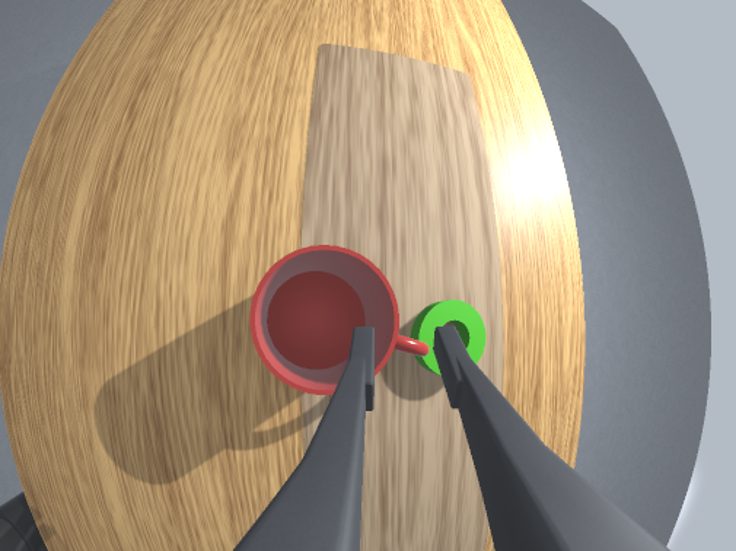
### Estimate how far from the lens the mug seen at (324, 317) is. Tell me briefly.
Around 24.9 centimetres.

### Ranking point (643, 448) and point (242, 226) by distance from the camera, which comes out farther? Tell me briefly.
Looks like point (643, 448).

### What's the distance from my viewpoint to point (572, 99)? Tell me briefly.
Roughly 164.4 centimetres.

### Estimate the camera's range to point (305, 108). Tell me briefly.
27.8 centimetres.

### Checking: how far is point (582, 312) from point (572, 99)? Tell me briefly.
Roughly 222.2 centimetres.

### How far is it from the mug seen at (324, 317) over to point (305, 108)? Tell me briefly.
roughly 20.7 centimetres

### Say the depth of point (529, 203). Tell me briefly.
Looks like 32.9 centimetres.

